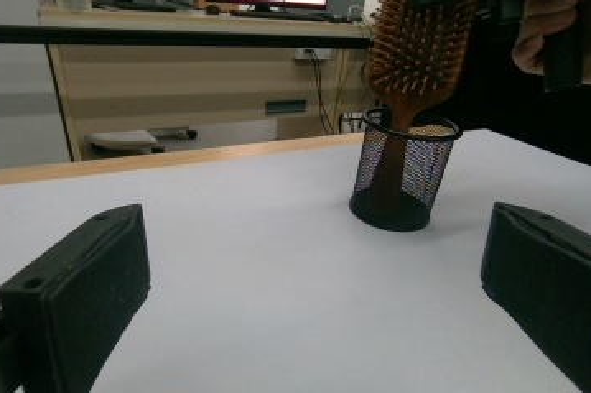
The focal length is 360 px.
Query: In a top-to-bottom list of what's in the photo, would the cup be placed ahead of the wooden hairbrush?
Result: no
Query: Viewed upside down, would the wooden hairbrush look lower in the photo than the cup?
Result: yes
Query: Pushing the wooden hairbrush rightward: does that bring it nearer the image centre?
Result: no
